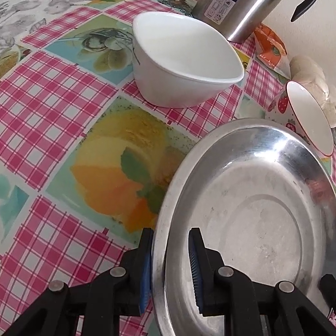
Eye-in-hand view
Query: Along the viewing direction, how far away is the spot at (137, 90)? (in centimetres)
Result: ~19.7 centimetres
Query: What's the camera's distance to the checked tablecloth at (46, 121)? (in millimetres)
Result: ~152 millimetres
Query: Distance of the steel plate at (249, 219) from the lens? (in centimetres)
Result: ~15.7 centimetres
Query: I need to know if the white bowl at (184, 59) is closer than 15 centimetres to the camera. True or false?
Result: False
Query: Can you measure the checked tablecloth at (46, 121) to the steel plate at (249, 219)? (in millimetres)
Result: ~197 millimetres
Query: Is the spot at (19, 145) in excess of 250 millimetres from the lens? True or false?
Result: False
